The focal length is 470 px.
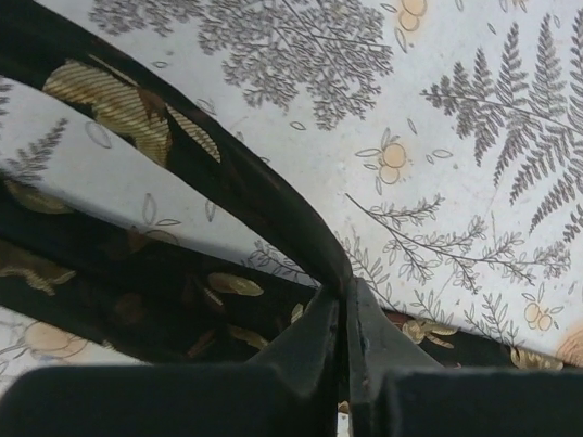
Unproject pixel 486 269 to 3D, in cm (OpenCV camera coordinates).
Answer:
(8.8, 2.3, 20.2)

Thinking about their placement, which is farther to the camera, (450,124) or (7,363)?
(450,124)

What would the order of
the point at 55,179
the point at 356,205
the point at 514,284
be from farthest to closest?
1. the point at 514,284
2. the point at 356,205
3. the point at 55,179

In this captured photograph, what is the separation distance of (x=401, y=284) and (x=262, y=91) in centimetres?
9.5

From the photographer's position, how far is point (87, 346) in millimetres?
168

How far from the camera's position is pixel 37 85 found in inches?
6.06

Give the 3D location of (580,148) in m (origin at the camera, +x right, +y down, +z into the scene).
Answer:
(0.136, -0.033, 0.206)

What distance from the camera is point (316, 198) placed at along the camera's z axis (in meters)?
0.179

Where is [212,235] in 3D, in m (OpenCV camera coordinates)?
(-0.028, 0.006, 0.173)

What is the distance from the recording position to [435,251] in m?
0.195

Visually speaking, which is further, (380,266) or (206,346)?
(380,266)

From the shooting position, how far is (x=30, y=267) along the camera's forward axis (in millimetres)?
151

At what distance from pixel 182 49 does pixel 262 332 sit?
0.102 metres

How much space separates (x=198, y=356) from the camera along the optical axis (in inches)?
6.44

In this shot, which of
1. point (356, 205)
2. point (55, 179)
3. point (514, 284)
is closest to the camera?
point (55, 179)

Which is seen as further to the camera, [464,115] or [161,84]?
[464,115]

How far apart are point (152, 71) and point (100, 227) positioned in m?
0.054

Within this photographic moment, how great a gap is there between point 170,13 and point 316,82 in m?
0.053

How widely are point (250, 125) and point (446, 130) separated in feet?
0.264

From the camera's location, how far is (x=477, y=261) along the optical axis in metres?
0.200

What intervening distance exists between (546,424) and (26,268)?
155mm

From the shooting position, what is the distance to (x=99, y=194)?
0.536 feet

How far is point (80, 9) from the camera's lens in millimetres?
155
